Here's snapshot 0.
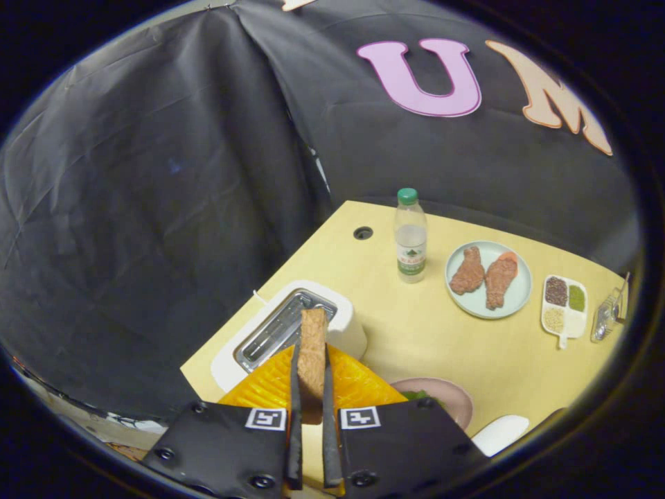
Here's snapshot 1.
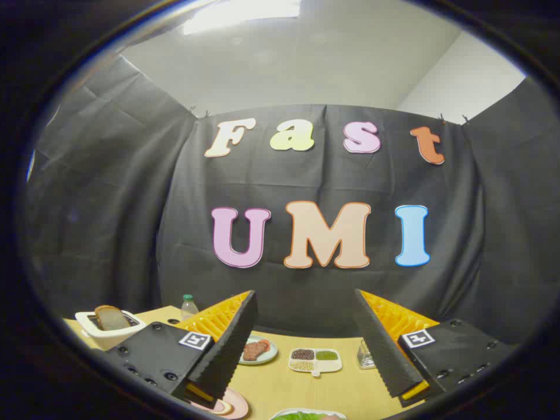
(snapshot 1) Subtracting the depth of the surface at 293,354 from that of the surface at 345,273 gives 9.1 inches.
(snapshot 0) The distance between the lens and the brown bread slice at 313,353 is 4.6 inches.
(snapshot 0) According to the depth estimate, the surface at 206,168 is 21.1 inches from the camera.
